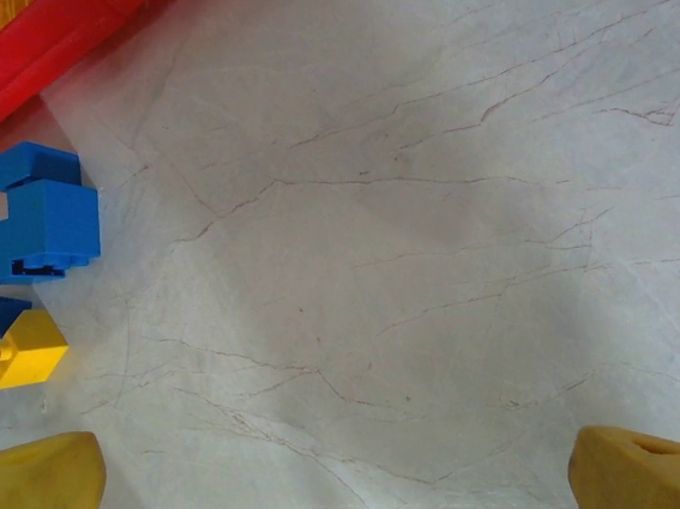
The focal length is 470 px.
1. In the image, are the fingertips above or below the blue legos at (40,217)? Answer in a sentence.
The fingertips appear below the blue legos at (40,217) in the image.
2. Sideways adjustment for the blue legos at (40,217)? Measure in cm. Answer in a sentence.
The sideways correction needed to align the end effector with the blue legos at (40,217) is 14.9 cm left.
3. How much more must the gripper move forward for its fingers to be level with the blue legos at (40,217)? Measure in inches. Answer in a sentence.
The remaining forward travel before the fingers are even with the blue legos at (40,217) is 6.2 in.
